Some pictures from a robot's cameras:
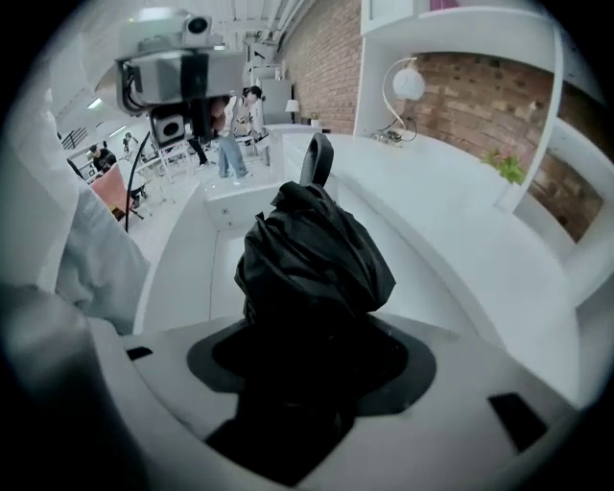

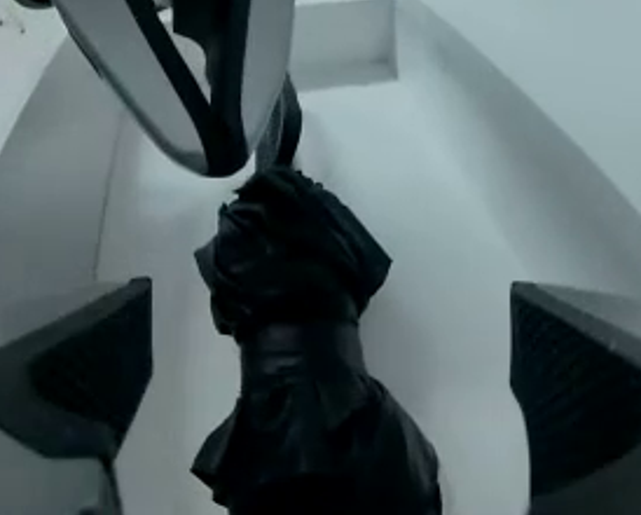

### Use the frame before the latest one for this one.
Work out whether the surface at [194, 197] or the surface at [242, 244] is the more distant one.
The surface at [242, 244] is the farther one.

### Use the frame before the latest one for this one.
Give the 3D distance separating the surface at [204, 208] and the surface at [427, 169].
About 55.2 centimetres apart.

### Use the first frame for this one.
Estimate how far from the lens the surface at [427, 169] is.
Close to 29.1 centimetres.

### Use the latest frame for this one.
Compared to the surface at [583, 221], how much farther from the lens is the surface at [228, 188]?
12.4 centimetres more distance.

